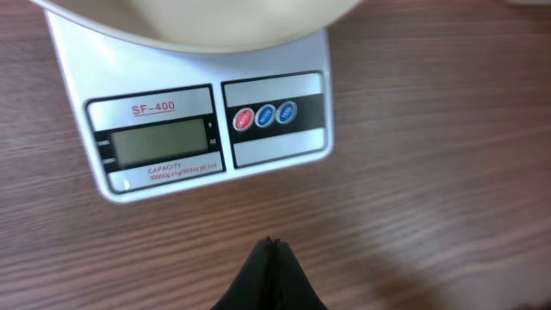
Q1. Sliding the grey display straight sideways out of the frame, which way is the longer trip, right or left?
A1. right

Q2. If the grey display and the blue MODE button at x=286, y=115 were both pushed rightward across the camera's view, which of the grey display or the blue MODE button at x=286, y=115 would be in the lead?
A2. the blue MODE button

